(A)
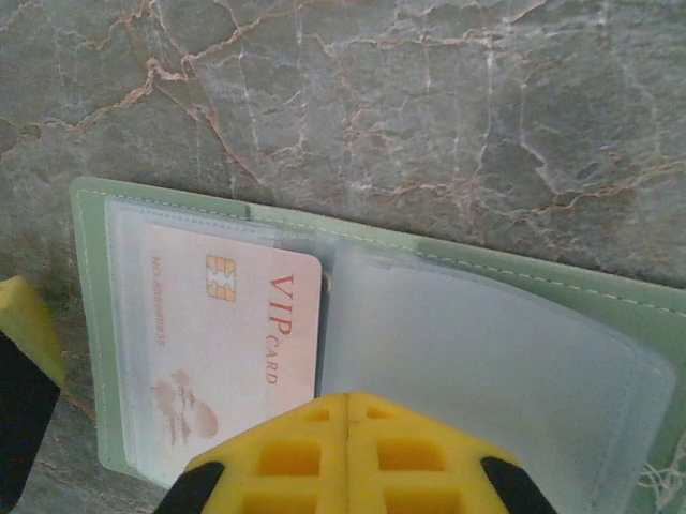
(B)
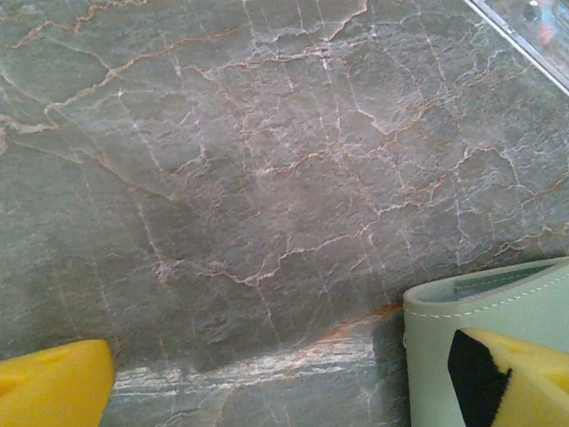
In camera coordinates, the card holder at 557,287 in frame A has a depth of 8.4cm.
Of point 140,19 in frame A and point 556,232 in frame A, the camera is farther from point 140,19 in frame A.
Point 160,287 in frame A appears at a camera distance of 12.4cm.
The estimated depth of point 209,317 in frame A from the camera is 11.8cm.
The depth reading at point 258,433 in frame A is 7.2cm.
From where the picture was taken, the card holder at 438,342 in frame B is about 10.7cm away.
